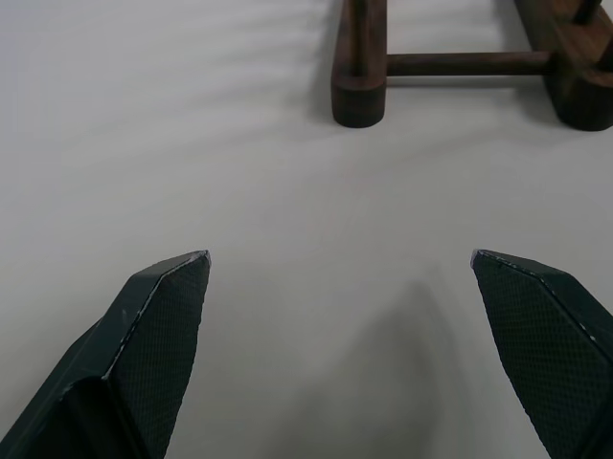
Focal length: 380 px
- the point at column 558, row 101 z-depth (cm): 15.3
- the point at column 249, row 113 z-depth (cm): 16.8
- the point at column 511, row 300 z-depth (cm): 8.3
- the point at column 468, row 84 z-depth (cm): 16.7
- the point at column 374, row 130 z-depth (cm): 15.4
